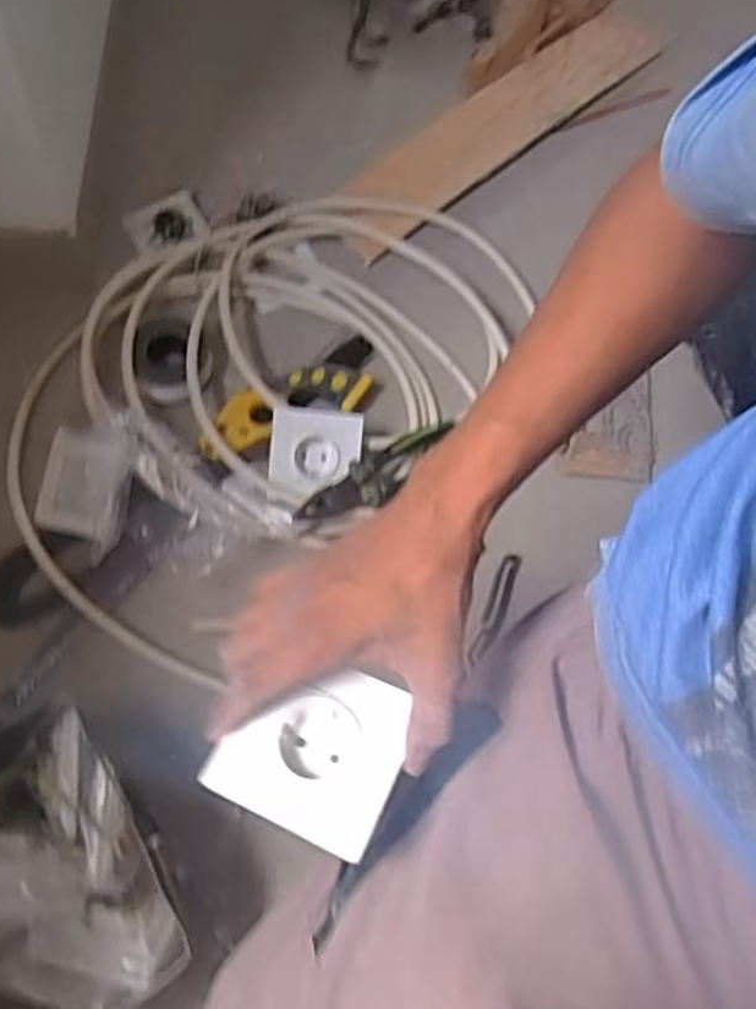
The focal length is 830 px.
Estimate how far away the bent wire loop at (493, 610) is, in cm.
77.7
